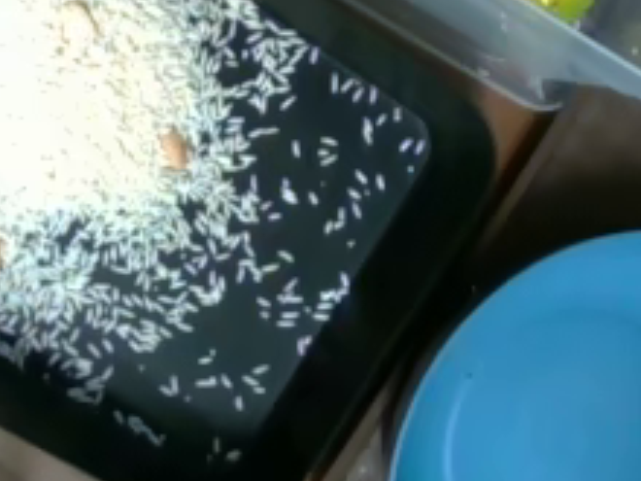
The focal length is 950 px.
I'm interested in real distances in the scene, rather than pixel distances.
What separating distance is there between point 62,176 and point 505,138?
7.13 inches

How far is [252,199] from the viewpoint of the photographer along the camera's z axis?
0.372 m

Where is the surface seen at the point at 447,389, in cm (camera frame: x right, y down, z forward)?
(5.0, 6.0, 40.2)

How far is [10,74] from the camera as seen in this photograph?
1.110ft

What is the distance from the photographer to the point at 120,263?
362mm

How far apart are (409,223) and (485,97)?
6.1cm

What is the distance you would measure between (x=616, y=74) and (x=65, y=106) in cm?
19.3

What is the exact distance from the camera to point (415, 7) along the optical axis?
0.364m

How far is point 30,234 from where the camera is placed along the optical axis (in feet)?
1.152

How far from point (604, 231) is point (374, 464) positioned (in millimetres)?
139

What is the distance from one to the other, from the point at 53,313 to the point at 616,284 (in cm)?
23.0

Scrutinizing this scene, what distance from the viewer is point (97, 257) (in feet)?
1.179

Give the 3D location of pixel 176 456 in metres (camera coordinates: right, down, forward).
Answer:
(-0.058, 0.084, 0.382)

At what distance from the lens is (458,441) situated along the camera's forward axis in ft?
1.350

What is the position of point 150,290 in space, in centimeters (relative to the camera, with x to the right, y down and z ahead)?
(-6.7, 1.9, 36.7)

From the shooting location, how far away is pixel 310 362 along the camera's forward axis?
0.389 m

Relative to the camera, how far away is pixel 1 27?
0.335m

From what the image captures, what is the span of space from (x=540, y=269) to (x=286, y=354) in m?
0.106
